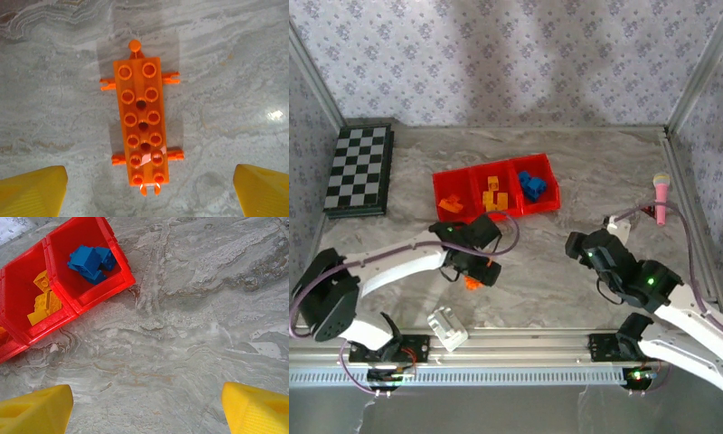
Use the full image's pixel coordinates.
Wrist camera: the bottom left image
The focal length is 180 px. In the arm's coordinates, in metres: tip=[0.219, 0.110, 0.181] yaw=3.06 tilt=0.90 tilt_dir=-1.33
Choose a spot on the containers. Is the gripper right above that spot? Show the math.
Containers: at (56, 271)
Going straight down, the gripper lands at: (194, 395)
Error right in the picture: about -0.193 m
Error up in the picture: about 0.202 m
Picture right, in the arm's axes = (cos(yaw), sin(yaw)) = (cos(3.06), sin(3.06)) = (-0.997, 0.082)
Picture up, in the arm's axes = (-sin(yaw), cos(yaw)) = (-0.082, -0.997)
Move = error right * picture right + error up * picture up = -0.193 * (-0.997, 0.082) + 0.202 * (-0.082, -0.997) = (0.176, -0.217) m
Target = tip + move = (0.219, 0.110) + (0.176, -0.217) = (0.395, -0.107) m
Length of the move = sqrt(0.176^2 + (-0.217)^2) = 0.279 m
Lined up (within 0.02 m)? 0.279 >= 0.02, so no
